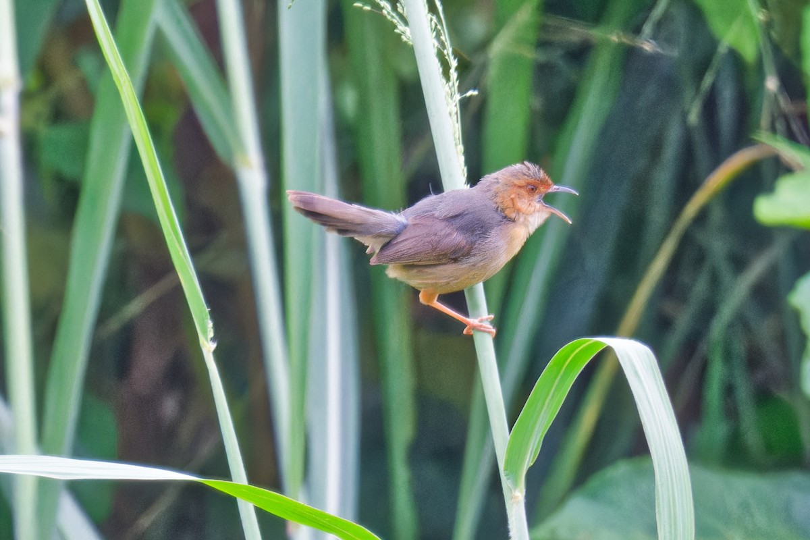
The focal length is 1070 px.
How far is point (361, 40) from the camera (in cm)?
45.5
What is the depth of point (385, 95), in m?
0.452
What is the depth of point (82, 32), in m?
0.510
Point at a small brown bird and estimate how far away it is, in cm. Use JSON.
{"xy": [447, 232], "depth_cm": 40.4}
